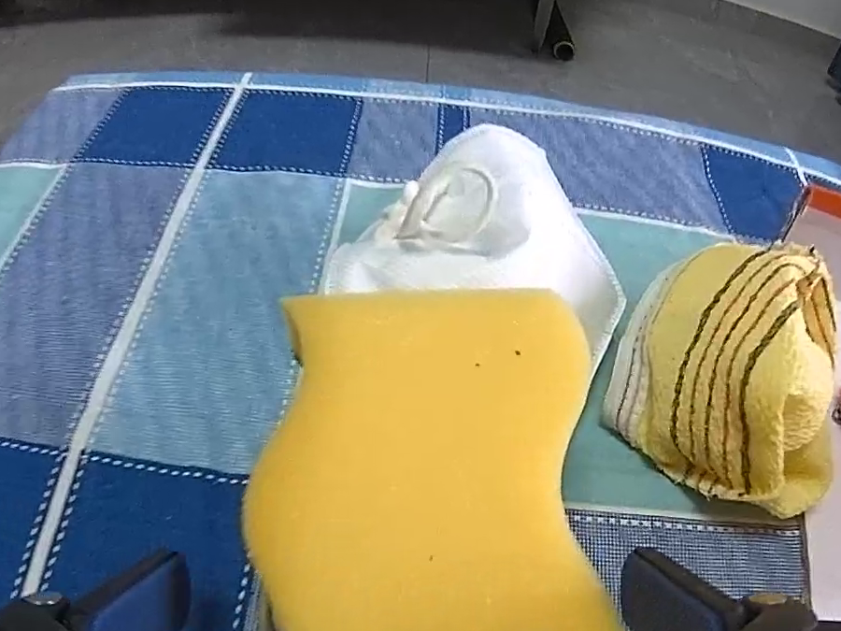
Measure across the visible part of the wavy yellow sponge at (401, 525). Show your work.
Real size ≈ 6.3 cm
Edges: (244, 541), (563, 509)
Size in the image = √((563 - 244)² + (541 - 509)²) = 321 px
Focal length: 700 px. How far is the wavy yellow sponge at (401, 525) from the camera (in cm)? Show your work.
Distance from the camera = focal length · real size / size in the image = 700 · 6.3 / 321 = 13.7 cm
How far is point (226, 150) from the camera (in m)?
0.280
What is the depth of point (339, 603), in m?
0.126
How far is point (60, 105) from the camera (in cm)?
30.0
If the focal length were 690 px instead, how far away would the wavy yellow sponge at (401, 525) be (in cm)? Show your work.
Distance from the camera = focal length · real size / size in the image = 690 · 6.3 / 321 = 13.5 cm
